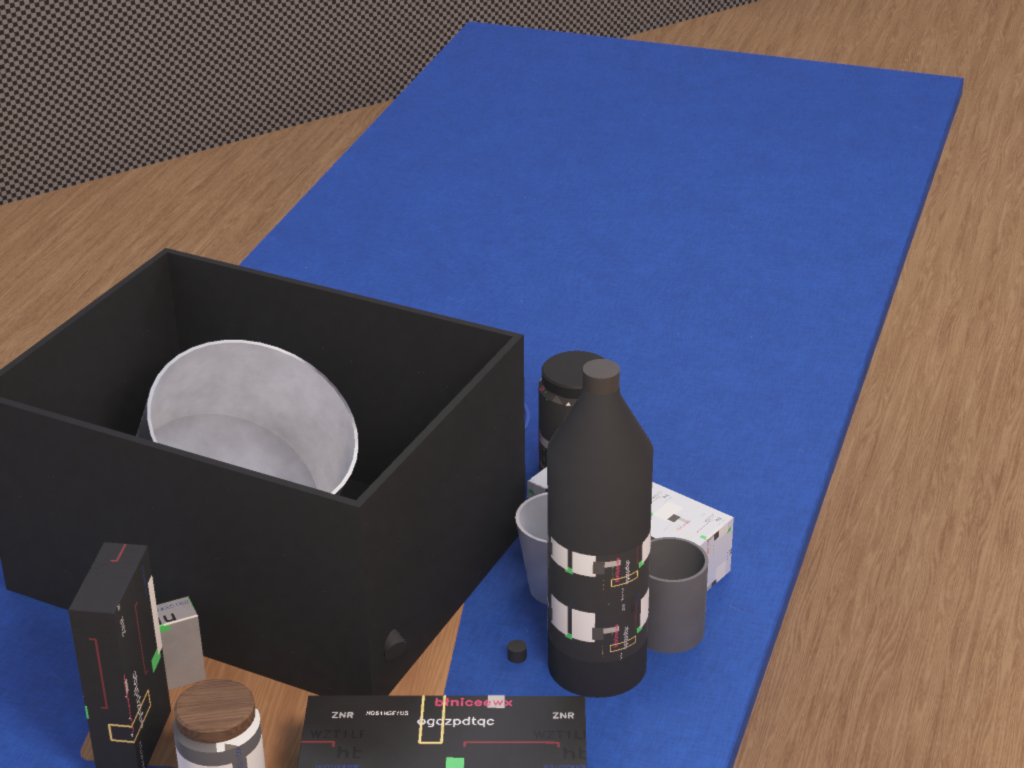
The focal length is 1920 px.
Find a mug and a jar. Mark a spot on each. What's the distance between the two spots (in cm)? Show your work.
Mug: pixel (676, 595), depth ≈ 168.9 cm
Jar: pixel (218, 726), depth ≈ 149.4 cm
Offset across the image ≈ 38.2 cm
Depth offset = 168.9 − 149.4 = 19.5 cm
Total distance = √(offset across the image² + depth offset²) = √(38.2² + 19.5²) = 42.9 cm
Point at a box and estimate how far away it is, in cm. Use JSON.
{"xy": [120, 657], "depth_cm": 151.9}
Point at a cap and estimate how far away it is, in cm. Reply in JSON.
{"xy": [517, 651], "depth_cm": 170.9}
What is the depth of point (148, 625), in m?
1.585
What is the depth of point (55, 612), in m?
1.785
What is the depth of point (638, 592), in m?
1.631
